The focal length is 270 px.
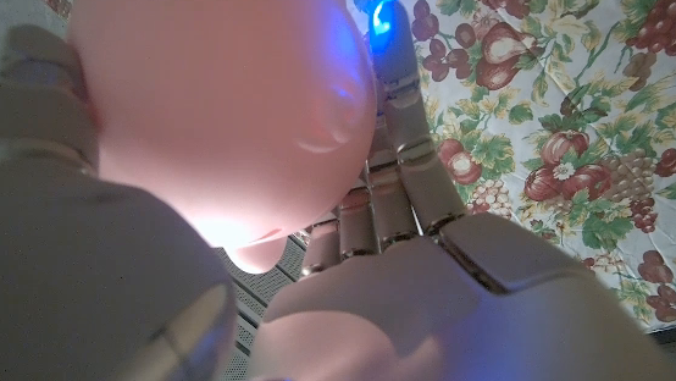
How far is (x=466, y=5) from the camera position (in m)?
0.411

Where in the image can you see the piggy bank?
(216, 97)

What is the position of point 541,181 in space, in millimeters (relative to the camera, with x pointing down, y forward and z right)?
(-15, 483, 367)

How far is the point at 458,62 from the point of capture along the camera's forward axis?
1.466 feet

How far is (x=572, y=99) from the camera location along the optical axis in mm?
418

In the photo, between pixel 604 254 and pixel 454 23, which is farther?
pixel 604 254

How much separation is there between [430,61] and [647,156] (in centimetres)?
37.0

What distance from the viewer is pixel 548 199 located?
0.493 metres

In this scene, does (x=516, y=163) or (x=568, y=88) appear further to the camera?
(x=516, y=163)

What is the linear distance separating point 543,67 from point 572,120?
3.73 inches

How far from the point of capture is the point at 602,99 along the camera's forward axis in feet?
1.336

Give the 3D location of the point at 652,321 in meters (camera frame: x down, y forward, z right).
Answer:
(0.241, 0.533, 0.628)

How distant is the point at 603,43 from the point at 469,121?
194 mm

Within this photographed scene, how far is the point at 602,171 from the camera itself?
1.473 feet

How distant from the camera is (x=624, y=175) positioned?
0.443 metres

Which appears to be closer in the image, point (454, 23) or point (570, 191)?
point (454, 23)

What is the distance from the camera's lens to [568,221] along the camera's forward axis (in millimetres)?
501

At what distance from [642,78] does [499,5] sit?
0.741 ft
